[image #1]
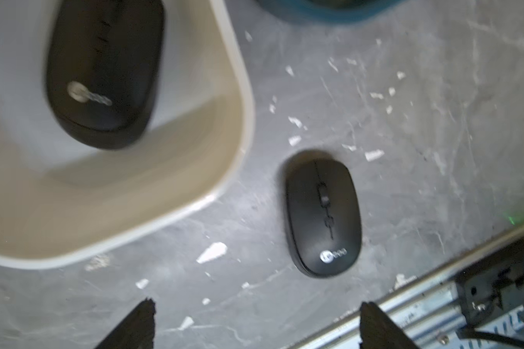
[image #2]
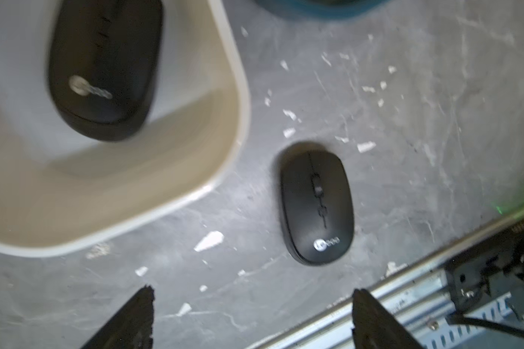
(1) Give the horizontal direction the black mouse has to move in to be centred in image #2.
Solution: Right
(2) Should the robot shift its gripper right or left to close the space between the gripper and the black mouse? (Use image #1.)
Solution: Left
